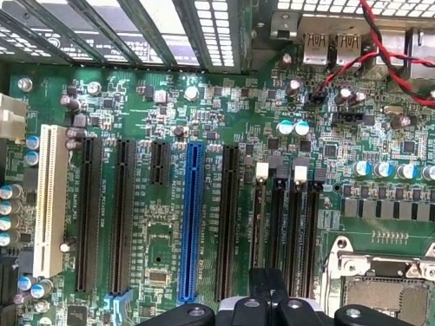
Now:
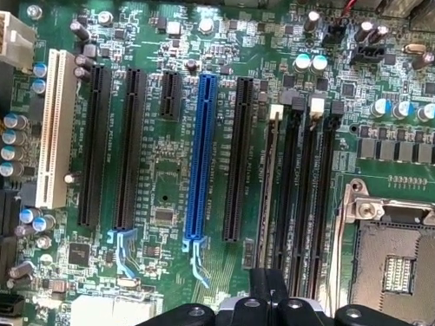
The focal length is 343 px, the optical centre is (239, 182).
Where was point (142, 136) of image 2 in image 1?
[134, 201]
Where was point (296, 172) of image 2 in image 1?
[283, 232]
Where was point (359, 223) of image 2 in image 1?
[344, 279]
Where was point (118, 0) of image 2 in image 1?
[106, 70]
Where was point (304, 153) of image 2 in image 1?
[290, 212]
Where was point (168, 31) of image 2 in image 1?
[155, 99]
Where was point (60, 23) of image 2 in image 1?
[50, 94]
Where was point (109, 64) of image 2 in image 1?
[100, 132]
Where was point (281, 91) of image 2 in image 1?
[266, 154]
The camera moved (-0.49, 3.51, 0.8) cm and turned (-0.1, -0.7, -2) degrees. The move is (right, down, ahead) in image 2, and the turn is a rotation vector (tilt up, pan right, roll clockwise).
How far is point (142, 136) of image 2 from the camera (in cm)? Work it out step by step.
Same point in image 1: (134, 201)
Lens distortion: small
Corrected for the turn = (134, 201) rotated by (0.1, 0.7, 2) degrees = (138, 197)
Shift in y = 197 - 136 = 61 px
Pixels from centre = 197 - 182 = 15 px
Depth = (focal length * move down - pixels from centre * move ahead) / shift = (343 * 3.51 - 15 * 0.8) / 61 = (1203.93 - 12) / 61 = 1191.93 / 61 = 19.5 cm
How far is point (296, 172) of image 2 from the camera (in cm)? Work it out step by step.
Same point in image 1: (283, 232)
Lens distortion: small
Corrected for the turn = (283, 232) rotated by (0.1, 0.7, 2) degrees = (285, 233)
Shift in y = 233 - 172 = 61 px
Pixels from centre = 233 - 182 = 51 px
Depth = (focal length * move down - pixels from centre * move ahead) / shift = (343 * 3.51 - 51 * 0.8) / 61 = (1203.93 - 40.8) / 61 = 1163.13 / 61 = 19.1 cm
